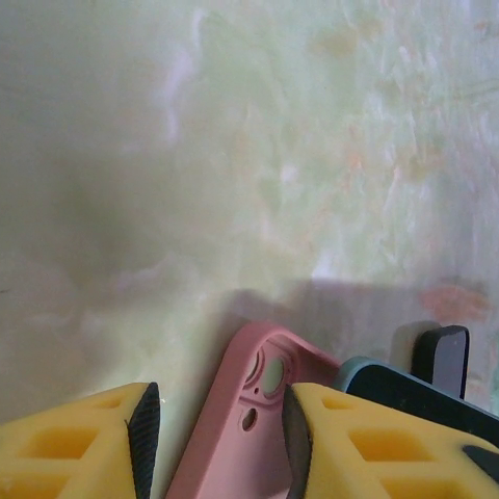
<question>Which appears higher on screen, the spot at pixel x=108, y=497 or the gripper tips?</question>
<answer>the gripper tips</answer>
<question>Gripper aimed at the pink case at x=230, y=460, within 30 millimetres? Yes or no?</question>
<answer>no</answer>
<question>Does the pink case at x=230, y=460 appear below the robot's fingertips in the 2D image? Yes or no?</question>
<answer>yes</answer>
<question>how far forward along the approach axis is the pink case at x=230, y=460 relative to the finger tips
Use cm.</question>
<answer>1.4 centimetres</answer>
